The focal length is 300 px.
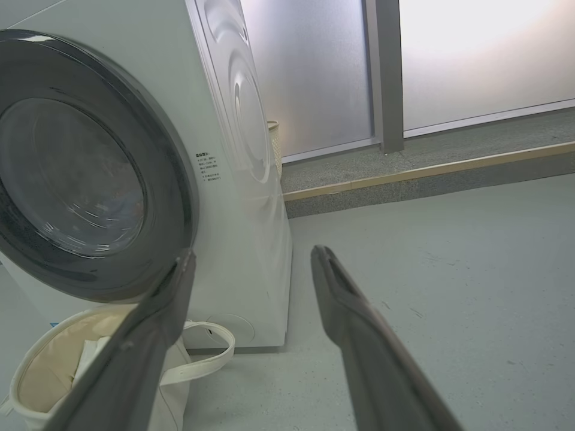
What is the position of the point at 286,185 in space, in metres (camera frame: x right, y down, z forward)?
(-0.008, -0.122, 1.243)

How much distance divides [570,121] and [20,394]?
1937 mm

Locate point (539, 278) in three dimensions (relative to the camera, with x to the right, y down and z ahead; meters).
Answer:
(0.587, 0.148, 0.738)

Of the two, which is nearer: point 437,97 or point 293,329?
point 293,329

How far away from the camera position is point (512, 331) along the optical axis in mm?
627

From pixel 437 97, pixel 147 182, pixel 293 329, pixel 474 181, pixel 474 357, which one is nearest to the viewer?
pixel 147 182

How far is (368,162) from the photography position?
1.304 meters

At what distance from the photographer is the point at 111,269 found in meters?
0.544

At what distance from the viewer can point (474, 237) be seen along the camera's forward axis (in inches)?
36.22

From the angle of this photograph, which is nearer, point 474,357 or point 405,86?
point 474,357

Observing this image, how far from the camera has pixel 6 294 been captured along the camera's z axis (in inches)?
44.89

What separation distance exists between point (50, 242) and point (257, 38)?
1081mm

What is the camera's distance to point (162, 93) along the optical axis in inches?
16.00

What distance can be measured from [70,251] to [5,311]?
888 mm

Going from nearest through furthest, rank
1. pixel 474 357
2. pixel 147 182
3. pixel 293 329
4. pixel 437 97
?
pixel 147 182 < pixel 474 357 < pixel 293 329 < pixel 437 97

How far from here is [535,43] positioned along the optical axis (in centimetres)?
124.9

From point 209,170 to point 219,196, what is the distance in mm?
47

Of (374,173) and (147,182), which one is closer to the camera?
(147,182)

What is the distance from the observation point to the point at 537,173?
1147 mm

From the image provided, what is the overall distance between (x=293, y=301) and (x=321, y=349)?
0.172 m

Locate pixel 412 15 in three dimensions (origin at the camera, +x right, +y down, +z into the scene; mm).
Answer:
(489, -790, 1197)

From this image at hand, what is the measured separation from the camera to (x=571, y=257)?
0.782 metres

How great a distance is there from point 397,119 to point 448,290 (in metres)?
0.808
